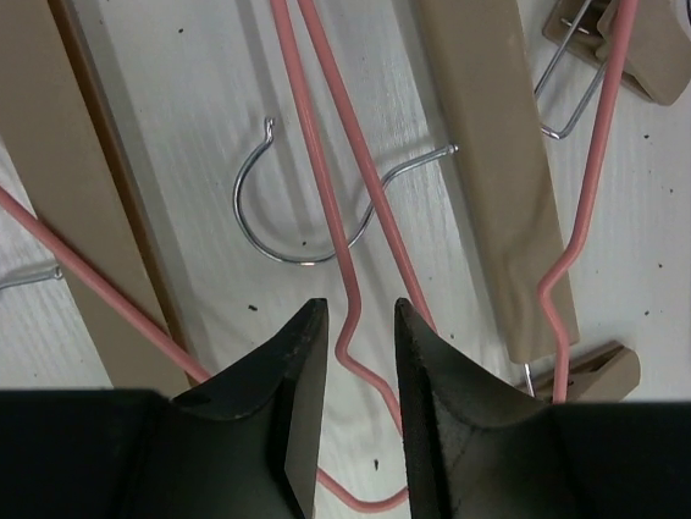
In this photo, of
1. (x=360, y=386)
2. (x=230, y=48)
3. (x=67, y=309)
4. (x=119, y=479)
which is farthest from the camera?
(x=360, y=386)

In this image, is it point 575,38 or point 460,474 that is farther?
point 575,38

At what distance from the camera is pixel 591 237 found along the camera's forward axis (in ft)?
0.625

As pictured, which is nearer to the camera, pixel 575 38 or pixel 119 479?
pixel 119 479

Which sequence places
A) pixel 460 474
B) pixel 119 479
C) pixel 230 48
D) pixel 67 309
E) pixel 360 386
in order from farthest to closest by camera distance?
1. pixel 360 386
2. pixel 67 309
3. pixel 230 48
4. pixel 460 474
5. pixel 119 479

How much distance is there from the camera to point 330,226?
0.161 meters

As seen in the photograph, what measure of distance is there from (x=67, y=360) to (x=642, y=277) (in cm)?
23.3

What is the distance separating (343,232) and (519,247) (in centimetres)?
6.4

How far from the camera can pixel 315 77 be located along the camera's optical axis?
152 mm

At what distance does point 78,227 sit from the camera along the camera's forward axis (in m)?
0.146

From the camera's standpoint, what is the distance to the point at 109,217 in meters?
0.146

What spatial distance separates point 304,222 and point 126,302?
6.4 centimetres

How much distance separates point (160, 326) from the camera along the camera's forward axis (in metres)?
0.161

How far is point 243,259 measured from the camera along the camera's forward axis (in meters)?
0.171

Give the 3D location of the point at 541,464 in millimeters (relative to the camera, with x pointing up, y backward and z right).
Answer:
(-15, -35, 15)

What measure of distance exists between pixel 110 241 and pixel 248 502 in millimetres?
112

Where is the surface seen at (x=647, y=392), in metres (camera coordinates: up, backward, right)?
(-0.065, -0.228, 0.147)

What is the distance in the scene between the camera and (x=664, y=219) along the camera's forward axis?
19.3cm

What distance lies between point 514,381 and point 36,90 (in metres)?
0.205

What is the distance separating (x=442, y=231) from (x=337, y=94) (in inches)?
2.54

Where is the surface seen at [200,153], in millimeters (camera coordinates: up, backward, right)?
(35, -155, -47)

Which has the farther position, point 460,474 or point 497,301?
point 497,301

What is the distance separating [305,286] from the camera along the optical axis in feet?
0.585
